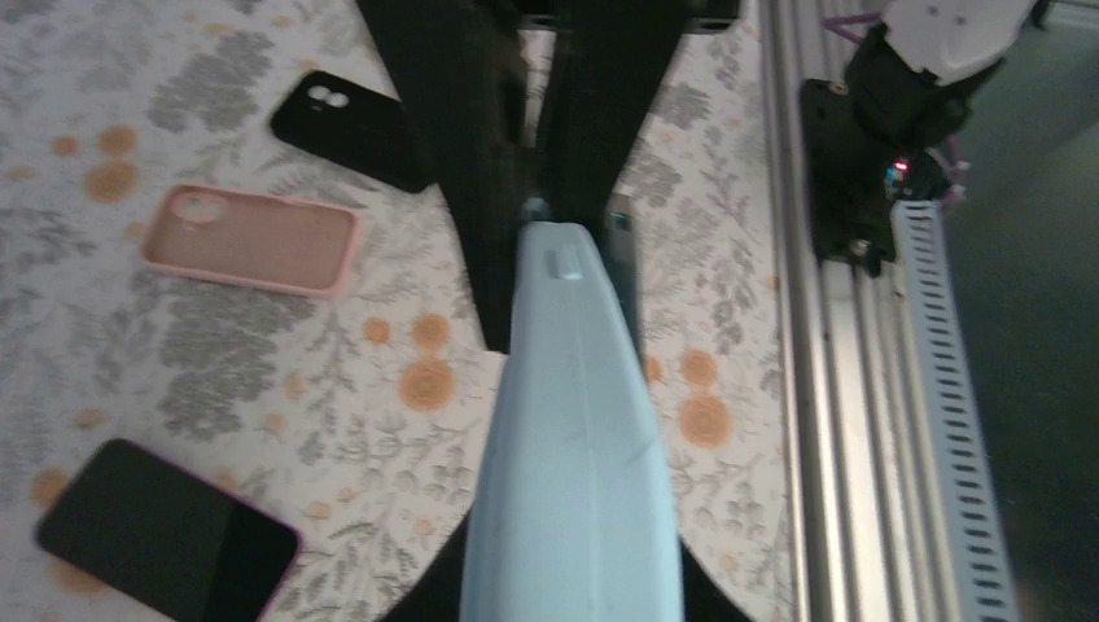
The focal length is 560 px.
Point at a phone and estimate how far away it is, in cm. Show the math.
Position in the image: (143, 525)
Endpoints: (69, 487), (272, 594)
Span in pixels = √((272 − 69)² + (594 − 487)²) = 229 px
Actual span ≈ 14.4 cm
Distance from the camera = focal length × actual span / span in pixels = 560 × 14.4 / 229 = 35.2 cm
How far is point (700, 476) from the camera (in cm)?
39.4
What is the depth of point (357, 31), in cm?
52.9
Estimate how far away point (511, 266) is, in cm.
11.5
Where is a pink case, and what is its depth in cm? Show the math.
Position in the image: (239, 239)
Endpoints: (152, 224), (353, 255)
Span in pixels = √((353 − 152)² + (255 − 224)²) = 203 px
Actual span ≈ 15.7 cm
Distance from the camera = focal length × actual span / span in pixels = 560 × 15.7 / 203 = 43.3 cm
